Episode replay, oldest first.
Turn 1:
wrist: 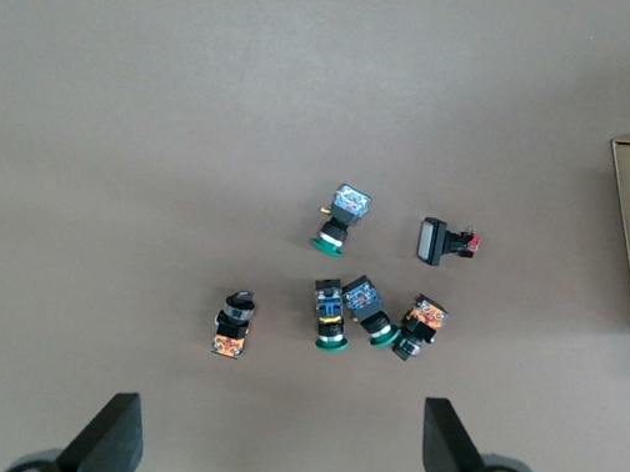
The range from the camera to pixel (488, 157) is 54.5 cm.
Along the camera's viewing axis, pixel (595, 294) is 58.0 cm out.
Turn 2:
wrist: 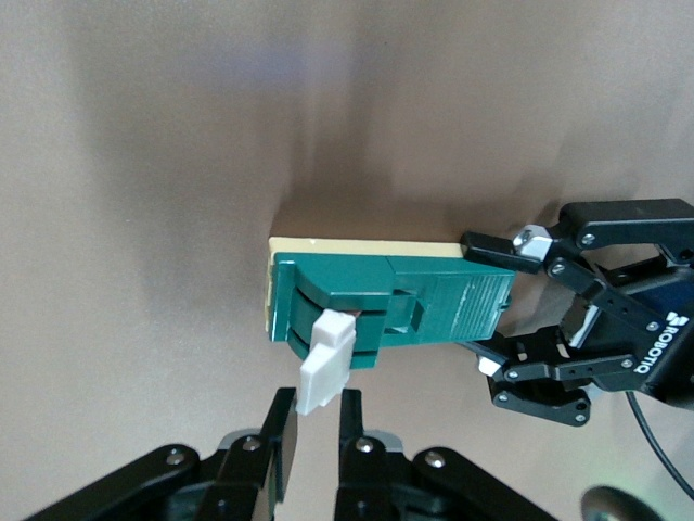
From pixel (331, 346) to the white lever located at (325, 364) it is 0.7 cm.
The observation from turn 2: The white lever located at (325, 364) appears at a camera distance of 15.0 cm.
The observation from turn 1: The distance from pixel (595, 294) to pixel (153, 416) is 57.0 cm.
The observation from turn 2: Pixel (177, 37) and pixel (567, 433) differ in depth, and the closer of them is pixel (177, 37).
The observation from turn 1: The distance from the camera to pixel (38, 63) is 52.4 cm.
